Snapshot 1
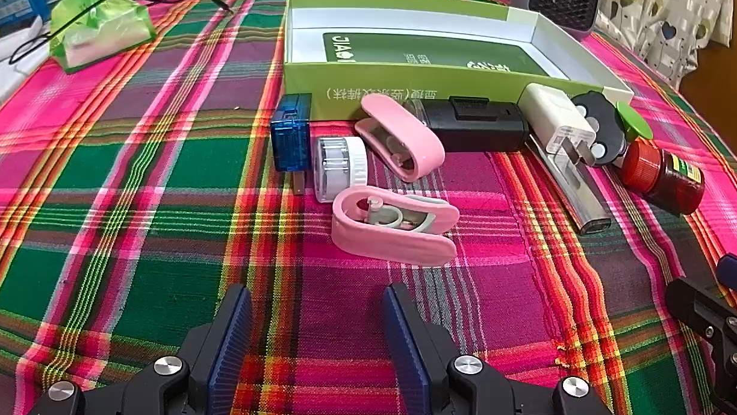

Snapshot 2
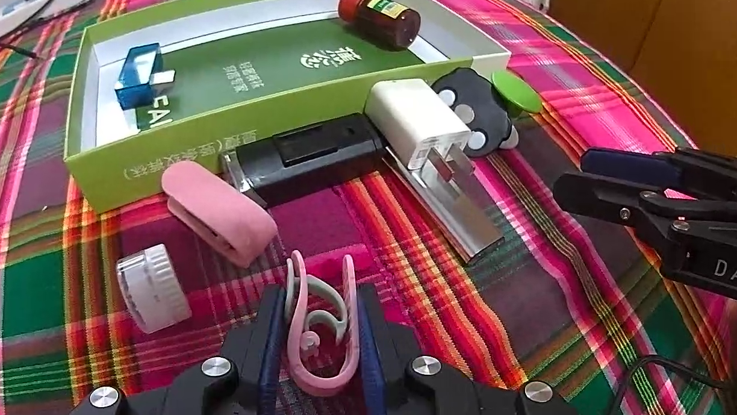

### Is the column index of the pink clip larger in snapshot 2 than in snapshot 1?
no

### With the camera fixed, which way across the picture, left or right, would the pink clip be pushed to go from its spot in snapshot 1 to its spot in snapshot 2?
left

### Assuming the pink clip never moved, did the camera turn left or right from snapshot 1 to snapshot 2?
right

